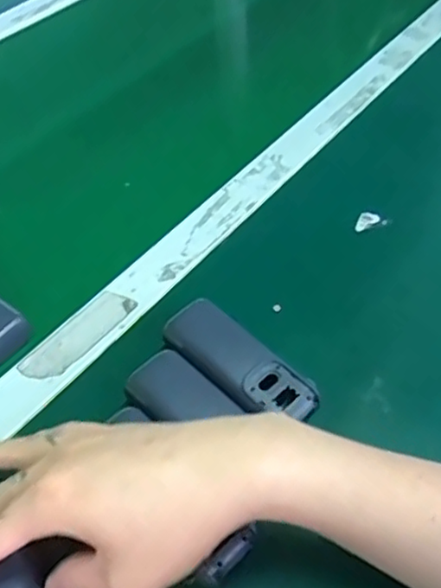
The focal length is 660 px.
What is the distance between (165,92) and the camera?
113.3 cm

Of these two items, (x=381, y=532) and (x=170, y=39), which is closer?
(x=381, y=532)

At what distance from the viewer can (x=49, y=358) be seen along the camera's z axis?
0.443m

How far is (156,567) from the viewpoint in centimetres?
28.9

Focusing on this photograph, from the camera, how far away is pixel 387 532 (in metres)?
0.285

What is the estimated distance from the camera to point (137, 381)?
0.403 meters

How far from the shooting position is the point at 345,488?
28.2 cm

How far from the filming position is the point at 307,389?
39.6 cm

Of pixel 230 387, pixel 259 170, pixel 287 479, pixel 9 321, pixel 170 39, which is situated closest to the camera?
pixel 287 479

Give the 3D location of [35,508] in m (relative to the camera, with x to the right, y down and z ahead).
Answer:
(-0.081, 0.094, 0.292)

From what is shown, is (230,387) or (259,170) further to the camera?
(259,170)

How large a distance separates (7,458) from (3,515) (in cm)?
4.8

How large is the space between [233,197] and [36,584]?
1.069 feet

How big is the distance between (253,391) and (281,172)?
0.233m

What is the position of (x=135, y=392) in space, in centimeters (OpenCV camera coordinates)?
(-5.1, 5.9, 39.9)

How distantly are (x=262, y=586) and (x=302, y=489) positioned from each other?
3.24 inches

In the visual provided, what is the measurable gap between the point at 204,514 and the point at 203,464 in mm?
21

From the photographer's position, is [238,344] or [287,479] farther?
[238,344]

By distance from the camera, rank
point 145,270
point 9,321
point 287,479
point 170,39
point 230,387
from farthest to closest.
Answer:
point 170,39 > point 145,270 > point 9,321 > point 230,387 > point 287,479

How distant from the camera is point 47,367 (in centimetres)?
43.7

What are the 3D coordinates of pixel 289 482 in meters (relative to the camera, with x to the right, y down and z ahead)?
(0.029, 0.079, 0.282)

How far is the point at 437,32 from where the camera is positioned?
711 millimetres

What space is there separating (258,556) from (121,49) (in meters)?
0.883
